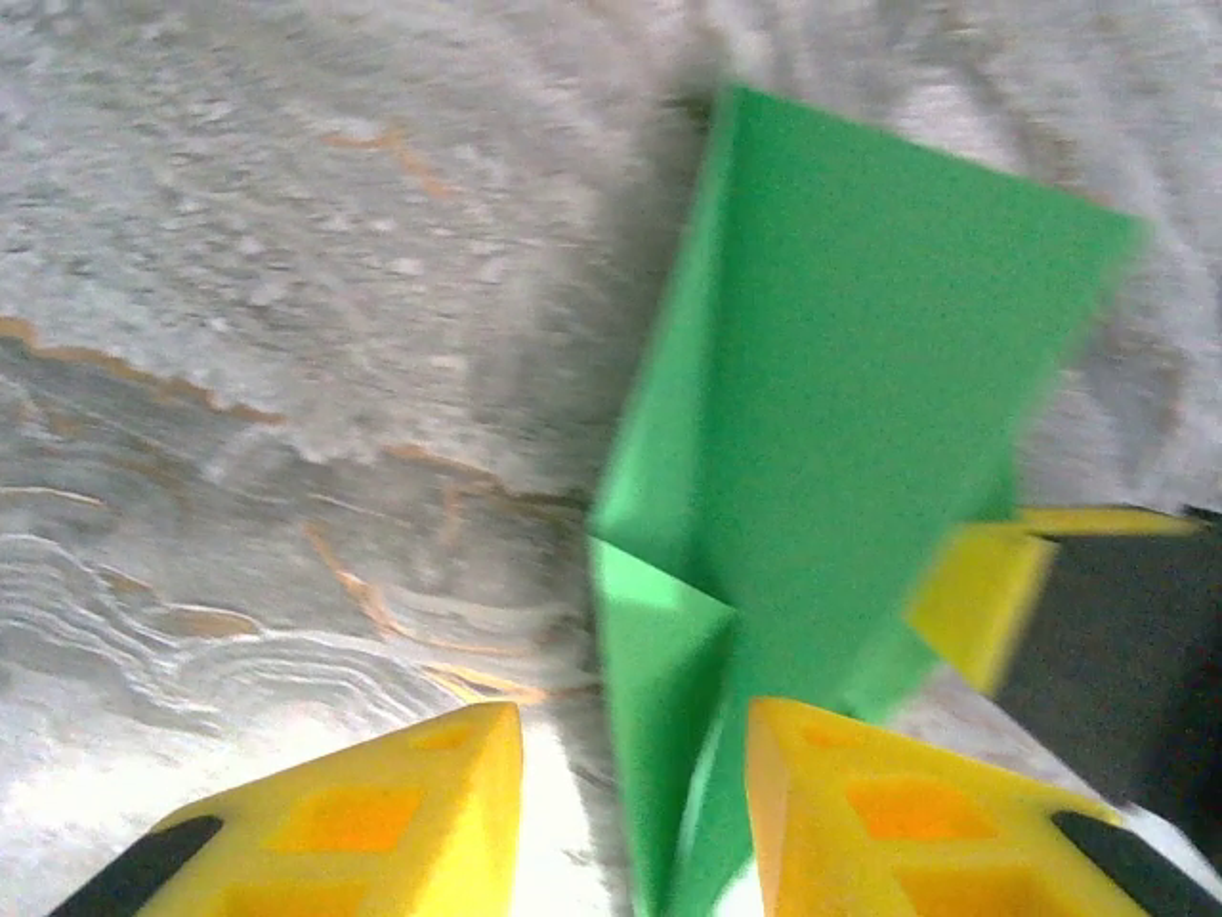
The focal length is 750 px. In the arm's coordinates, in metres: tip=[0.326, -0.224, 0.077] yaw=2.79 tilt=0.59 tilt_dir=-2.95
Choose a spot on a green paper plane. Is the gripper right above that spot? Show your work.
Green paper plane: pixel (881, 297)
Where the gripper would land: (473, 597)
Error right in the picture: about 0.060 m
Error up in the picture: about 0.056 m
Picture right, in the arm's axes = (cos(yaw), sin(yaw)) = (cos(2.79), sin(2.79)) = (-0.939, 0.344)
Picture up, in the arm's axes = (-sin(yaw), cos(yaw)) = (-0.344, -0.939)
Move = error right * picture right + error up * picture up = 0.060 * (-0.939, 0.344) + 0.056 * (-0.344, -0.939) = (-0.076, -0.032) m
Goal = tip + move = (0.326, -0.224) + (-0.076, -0.032) = (0.250, -0.256) m
Length of the move = sqrt((-0.076)^2 + (-0.032)^2) = 0.082 m
Lined up (within 0.02 m)? 0.082 >= 0.02, so no
